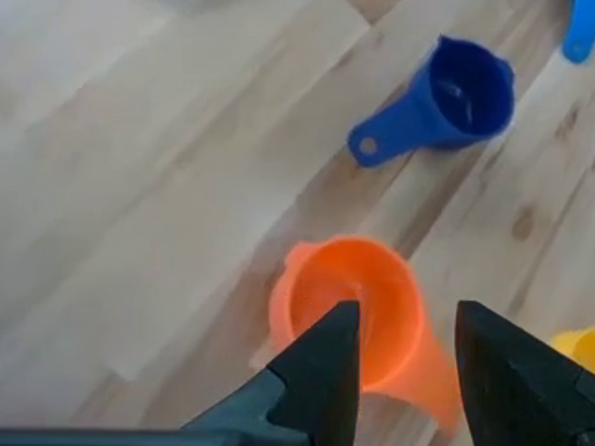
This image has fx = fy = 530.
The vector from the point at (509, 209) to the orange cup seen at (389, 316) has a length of 16.6 centimeters.
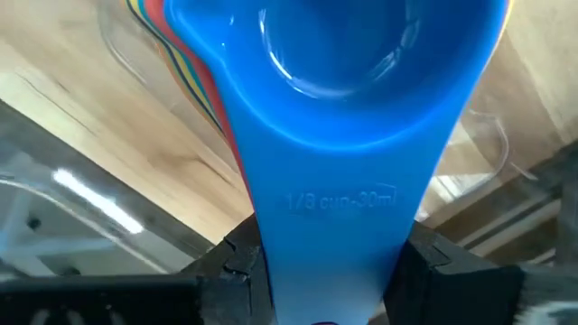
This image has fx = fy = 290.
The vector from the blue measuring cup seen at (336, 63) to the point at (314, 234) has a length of 4.0 centimeters.
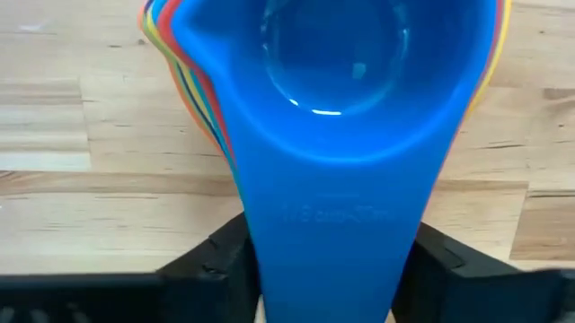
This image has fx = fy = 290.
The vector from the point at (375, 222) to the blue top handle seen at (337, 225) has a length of 0.9 centimeters.
